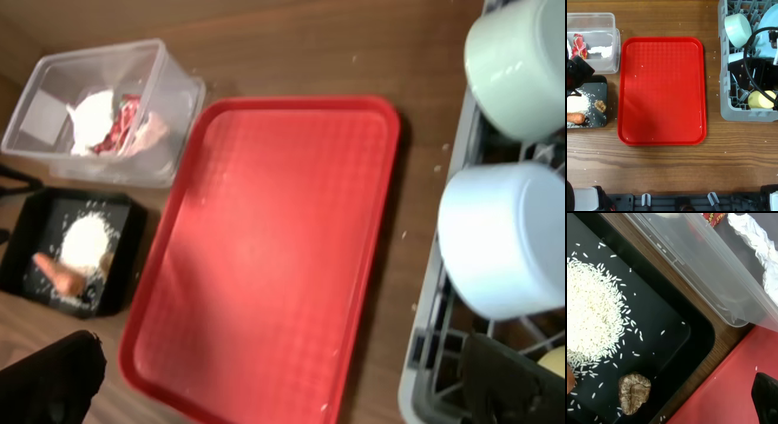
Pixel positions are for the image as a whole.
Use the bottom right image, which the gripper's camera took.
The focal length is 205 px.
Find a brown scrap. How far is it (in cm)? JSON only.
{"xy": [634, 392], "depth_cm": 21.5}
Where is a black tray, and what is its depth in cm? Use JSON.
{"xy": [661, 329], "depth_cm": 23.7}
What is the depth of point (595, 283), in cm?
21.6
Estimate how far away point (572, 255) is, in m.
0.209
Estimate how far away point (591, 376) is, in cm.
22.3
